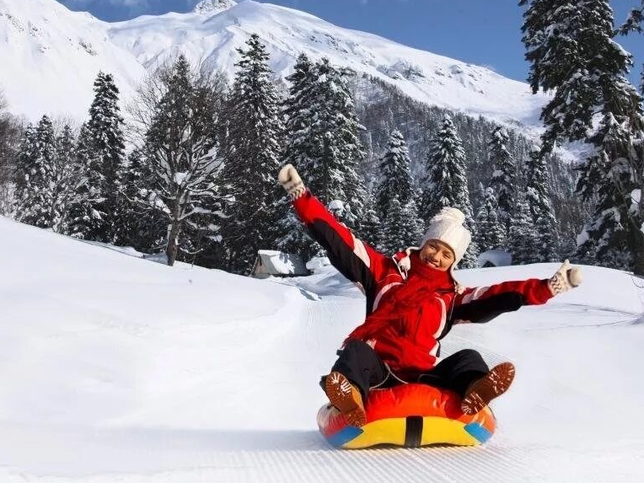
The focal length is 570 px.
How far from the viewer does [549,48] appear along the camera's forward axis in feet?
56.6

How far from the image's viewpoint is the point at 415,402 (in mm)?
3373

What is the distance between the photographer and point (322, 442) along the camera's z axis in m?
3.76

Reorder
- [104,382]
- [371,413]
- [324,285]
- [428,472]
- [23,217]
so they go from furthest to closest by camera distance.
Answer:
[23,217] > [324,285] > [104,382] > [371,413] > [428,472]

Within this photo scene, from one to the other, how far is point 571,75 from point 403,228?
63.8 feet

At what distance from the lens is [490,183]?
48614 mm

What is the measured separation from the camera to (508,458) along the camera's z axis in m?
3.06

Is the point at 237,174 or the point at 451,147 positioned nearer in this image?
the point at 237,174

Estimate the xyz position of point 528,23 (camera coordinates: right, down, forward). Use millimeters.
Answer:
(6380, -6762, 18350)

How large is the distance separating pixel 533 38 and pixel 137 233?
2672 cm

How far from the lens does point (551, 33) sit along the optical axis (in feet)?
56.0

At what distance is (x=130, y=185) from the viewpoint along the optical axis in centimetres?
3298

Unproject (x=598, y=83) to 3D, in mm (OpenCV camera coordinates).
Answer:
(7889, -4522, 16963)

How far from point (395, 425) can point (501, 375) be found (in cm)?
67

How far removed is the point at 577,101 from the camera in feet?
55.2

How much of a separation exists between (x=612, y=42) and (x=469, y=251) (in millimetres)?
22840

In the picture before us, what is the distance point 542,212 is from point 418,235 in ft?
50.2

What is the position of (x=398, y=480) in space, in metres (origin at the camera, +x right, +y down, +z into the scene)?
(0.35, 1.11, 2.64)

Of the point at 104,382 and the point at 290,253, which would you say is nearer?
the point at 104,382

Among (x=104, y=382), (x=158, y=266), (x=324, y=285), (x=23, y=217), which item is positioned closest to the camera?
(x=104, y=382)

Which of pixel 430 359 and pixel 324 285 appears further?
pixel 324 285

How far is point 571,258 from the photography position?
23080 mm

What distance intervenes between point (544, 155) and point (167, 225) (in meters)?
21.4
